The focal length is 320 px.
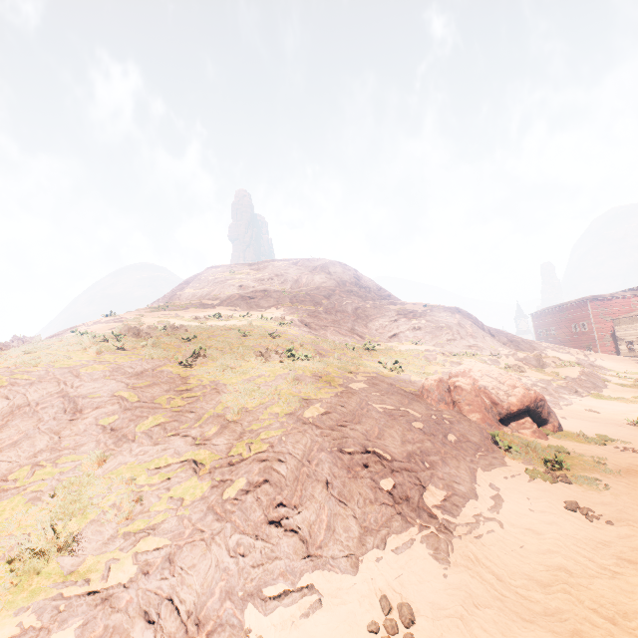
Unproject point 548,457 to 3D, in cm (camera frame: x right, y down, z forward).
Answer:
(697, 419, 967)

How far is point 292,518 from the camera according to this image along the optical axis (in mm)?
6113

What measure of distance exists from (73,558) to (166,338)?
10.2 meters

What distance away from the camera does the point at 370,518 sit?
641 cm

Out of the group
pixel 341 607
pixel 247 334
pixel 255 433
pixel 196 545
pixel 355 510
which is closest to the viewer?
pixel 341 607

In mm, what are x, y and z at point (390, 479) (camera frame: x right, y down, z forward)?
(1643, 3712, 7355)

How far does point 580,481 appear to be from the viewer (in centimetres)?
859

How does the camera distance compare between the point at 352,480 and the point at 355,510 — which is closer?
the point at 355,510

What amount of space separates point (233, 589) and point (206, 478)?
213 centimetres

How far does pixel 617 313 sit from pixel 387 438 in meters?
68.1

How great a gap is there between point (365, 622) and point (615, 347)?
70314mm

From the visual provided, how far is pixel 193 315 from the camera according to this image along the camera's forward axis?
26438mm

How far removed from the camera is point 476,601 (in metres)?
4.96

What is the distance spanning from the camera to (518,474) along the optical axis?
8750 millimetres

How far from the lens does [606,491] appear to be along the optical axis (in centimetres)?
819

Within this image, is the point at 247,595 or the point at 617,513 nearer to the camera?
the point at 247,595

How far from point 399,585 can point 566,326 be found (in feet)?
238

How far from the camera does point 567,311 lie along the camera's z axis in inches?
2379

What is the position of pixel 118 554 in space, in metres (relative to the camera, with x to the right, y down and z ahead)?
(-3.11, 3.65, 4.95)

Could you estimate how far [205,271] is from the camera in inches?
2178

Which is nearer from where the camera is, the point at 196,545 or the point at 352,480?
the point at 196,545

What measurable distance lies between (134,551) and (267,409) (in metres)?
4.39

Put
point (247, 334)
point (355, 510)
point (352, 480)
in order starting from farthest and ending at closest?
point (247, 334) > point (352, 480) > point (355, 510)
